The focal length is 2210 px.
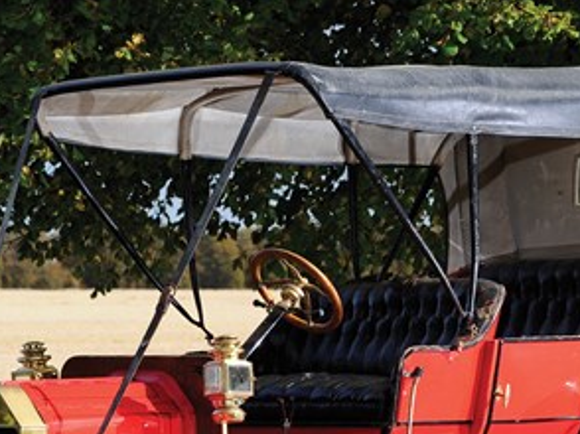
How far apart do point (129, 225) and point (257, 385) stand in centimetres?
813

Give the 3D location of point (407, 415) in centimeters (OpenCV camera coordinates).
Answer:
(47, 79, 879)

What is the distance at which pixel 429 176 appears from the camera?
37.4 feet

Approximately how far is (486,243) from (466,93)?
2402 mm

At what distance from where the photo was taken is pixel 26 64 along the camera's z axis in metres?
15.2

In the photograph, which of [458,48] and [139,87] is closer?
[139,87]

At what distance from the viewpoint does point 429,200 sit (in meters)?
17.1

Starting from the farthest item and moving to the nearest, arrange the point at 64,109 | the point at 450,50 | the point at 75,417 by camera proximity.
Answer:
the point at 450,50
the point at 64,109
the point at 75,417

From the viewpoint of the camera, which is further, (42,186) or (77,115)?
(42,186)

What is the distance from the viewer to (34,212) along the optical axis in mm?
17409

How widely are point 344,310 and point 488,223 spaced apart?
3.98 ft

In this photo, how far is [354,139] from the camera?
8409 mm

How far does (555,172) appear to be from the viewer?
1097 centimetres

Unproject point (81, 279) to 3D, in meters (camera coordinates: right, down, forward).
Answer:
(-1.71, 0.51, 18.14)

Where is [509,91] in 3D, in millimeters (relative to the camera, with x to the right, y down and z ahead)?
(902, -513, 9118)

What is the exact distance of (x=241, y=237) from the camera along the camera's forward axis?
22.6 metres

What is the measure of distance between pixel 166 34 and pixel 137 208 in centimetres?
225

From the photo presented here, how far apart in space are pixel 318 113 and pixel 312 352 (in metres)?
1.12

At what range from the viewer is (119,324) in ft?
155

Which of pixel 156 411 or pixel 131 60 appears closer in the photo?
pixel 156 411

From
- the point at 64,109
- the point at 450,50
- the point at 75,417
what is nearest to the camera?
the point at 75,417

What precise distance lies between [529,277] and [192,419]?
2.76 metres

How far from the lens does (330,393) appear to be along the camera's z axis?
9153mm
